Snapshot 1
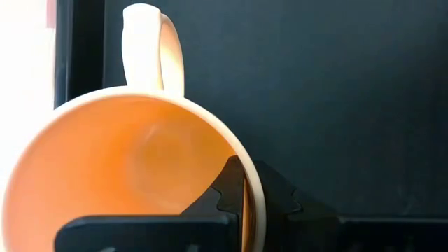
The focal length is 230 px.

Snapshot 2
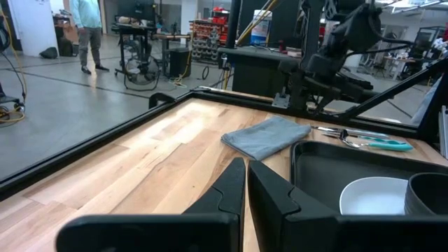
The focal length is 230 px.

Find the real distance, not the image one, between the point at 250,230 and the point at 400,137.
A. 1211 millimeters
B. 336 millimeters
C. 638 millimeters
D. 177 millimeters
C. 638 millimeters
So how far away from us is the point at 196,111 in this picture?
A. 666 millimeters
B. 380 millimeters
A. 666 millimeters
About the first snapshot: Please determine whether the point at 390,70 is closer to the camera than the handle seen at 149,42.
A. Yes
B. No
B. No
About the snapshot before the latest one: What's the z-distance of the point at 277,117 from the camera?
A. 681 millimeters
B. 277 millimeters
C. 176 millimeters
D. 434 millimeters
C. 176 millimeters
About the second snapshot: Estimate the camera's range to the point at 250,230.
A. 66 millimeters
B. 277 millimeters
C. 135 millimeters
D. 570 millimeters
B. 277 millimeters
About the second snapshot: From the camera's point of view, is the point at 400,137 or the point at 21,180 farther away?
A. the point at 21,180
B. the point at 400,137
B. the point at 400,137
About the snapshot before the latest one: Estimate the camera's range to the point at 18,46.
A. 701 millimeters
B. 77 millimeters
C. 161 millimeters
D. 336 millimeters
C. 161 millimeters
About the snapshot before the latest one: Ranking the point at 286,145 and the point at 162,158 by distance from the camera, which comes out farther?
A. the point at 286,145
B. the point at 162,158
A. the point at 286,145
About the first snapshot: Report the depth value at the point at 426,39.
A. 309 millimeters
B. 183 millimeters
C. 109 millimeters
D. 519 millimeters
B. 183 millimeters
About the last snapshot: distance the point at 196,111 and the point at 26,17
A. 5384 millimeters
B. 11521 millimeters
A. 5384 millimeters
